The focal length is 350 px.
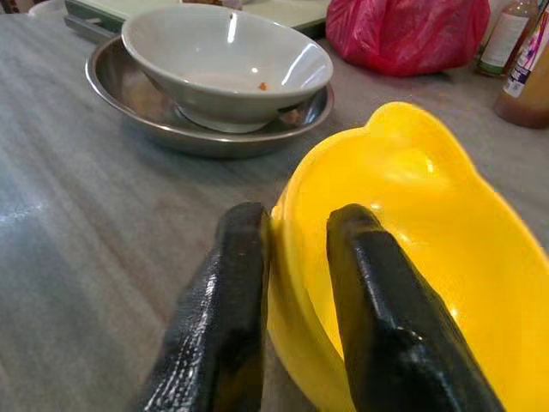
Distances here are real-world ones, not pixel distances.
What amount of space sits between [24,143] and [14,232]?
0.299 ft

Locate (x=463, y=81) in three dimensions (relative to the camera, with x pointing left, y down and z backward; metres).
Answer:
(-0.217, -0.137, -0.394)

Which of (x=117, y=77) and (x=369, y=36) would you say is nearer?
(x=117, y=77)

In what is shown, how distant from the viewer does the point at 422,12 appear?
35.1 cm

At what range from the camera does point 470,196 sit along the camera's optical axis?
0.546 ft

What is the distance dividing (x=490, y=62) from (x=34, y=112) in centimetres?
47.6

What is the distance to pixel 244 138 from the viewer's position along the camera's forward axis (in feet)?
0.69

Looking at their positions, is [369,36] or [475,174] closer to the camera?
[475,174]

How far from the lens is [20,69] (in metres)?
0.34

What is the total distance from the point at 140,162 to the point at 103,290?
0.10 m

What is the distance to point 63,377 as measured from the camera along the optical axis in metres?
0.14

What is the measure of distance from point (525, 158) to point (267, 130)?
0.21 m

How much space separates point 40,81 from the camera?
1.043 feet

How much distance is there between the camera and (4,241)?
0.596ft

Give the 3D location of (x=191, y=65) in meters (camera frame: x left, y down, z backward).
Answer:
(0.068, -0.113, -0.286)

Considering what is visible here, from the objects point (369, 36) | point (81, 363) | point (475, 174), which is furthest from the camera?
point (369, 36)

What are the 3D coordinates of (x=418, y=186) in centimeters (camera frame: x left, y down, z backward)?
(-6.9, -0.7, -16.7)

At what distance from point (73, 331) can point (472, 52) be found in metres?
0.45

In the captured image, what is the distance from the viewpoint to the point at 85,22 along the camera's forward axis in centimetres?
40.5

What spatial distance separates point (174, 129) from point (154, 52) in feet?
0.31

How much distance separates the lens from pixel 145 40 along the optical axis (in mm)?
251

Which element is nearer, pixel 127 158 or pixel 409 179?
pixel 409 179

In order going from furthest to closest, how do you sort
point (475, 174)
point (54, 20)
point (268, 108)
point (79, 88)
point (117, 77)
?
1. point (54, 20)
2. point (79, 88)
3. point (117, 77)
4. point (268, 108)
5. point (475, 174)
